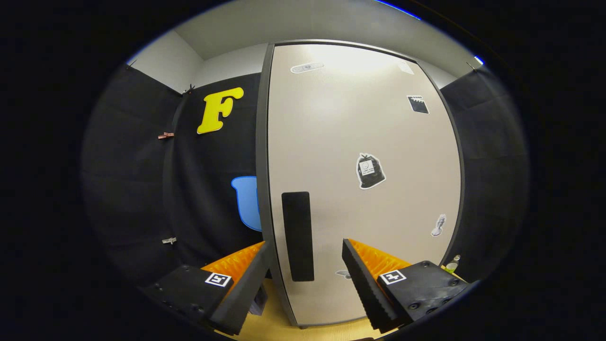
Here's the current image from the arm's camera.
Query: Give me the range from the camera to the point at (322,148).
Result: 207 mm.
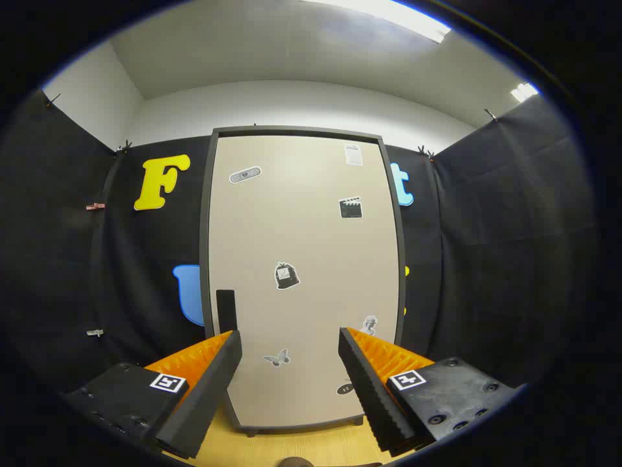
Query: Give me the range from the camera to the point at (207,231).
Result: 342 mm.
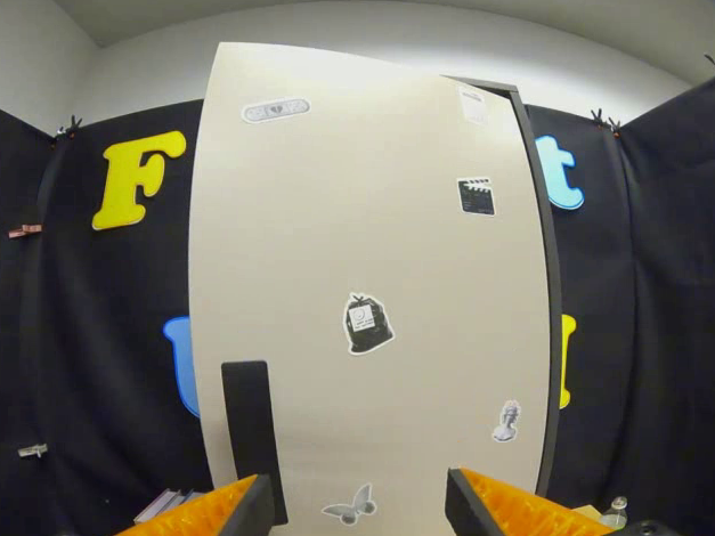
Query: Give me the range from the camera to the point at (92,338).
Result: 792 mm.
